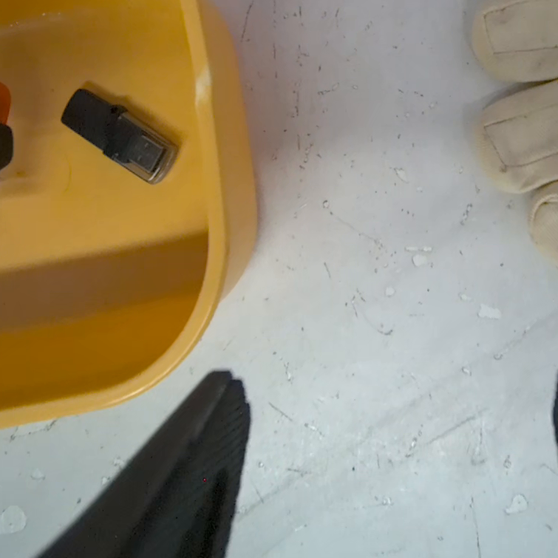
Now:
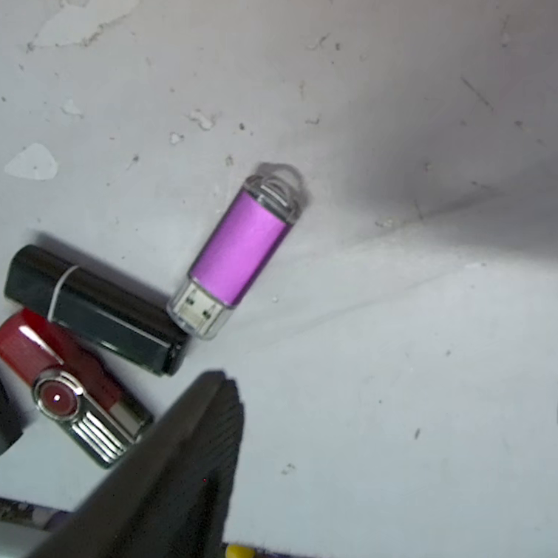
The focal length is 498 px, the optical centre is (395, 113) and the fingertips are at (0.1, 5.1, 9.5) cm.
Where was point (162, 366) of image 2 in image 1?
out of view
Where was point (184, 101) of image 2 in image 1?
[109, 453]
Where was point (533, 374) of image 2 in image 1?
out of view
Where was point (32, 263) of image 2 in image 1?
out of view
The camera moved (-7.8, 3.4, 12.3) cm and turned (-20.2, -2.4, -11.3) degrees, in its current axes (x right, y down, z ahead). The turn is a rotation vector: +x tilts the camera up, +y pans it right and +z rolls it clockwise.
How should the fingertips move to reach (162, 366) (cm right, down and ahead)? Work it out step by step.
Match in image 1: out of view, so can't triangulate
Depth by eye: about 15.3 cm
Right of the camera: about -7.2 cm
Down from the camera: about 7.3 cm
Offset = (right, down, depth) - fingertips = (-7.2, 7.3, 15.3) - (0.1, 5.1, 9.5) = (-7.3, 2.2, 5.8) cm
Between the fingers? no
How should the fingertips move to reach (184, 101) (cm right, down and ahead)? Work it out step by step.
Match in image 1: (109, 453)
Lens distortion: small, but non-square pixels can throw off triangulation
Depth by eye: about 14.1 cm
Right of the camera = (x - centre x) * depth / focal length = (184 - 395) * 14.1 / 498 = -6.0 cm
Down from the camera = (y - centre y) * depth / focal length = (101 - 113) * 14.1 / 498 = -0.3 cm
Offset = (right, down, depth) - fingertips = (-6.0, -0.3, 14.1) - (0.1, 5.1, 9.5) = (-6.1, -5.4, 4.6) cm
Between the fingers? no
